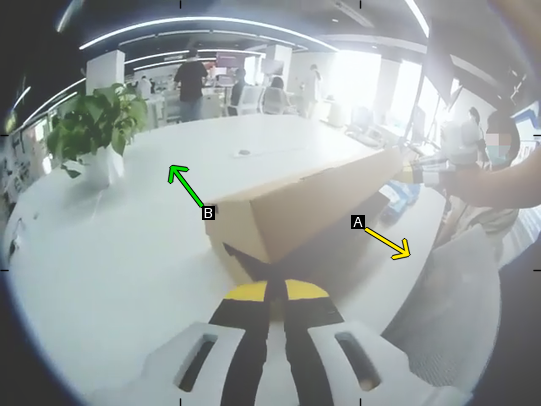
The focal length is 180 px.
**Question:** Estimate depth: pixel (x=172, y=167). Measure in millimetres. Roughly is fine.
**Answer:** 462

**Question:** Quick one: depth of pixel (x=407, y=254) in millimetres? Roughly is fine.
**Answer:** 302

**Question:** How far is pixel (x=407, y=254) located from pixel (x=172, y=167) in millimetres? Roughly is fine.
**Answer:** 656

